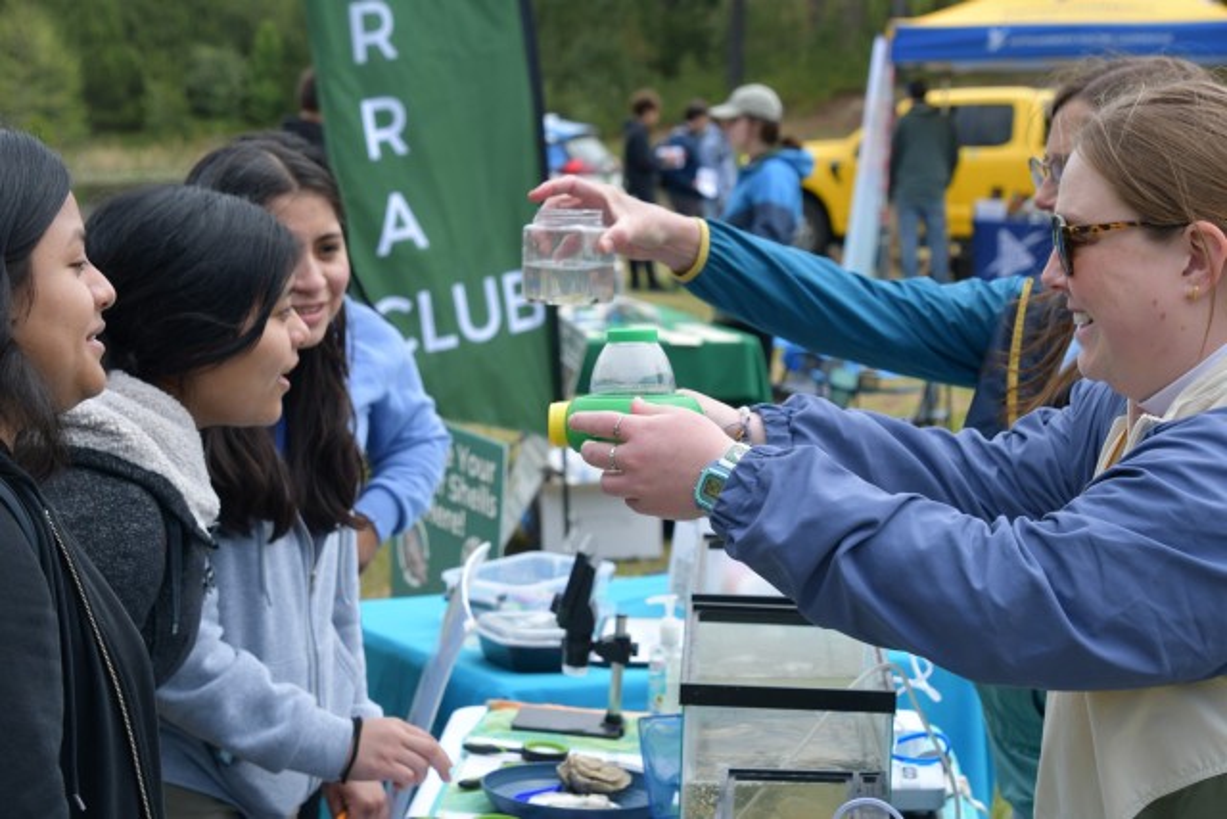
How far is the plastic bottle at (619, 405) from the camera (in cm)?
183.8
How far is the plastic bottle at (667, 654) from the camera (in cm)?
318.2
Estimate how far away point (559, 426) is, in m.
1.883
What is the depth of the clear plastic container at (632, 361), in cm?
211.7
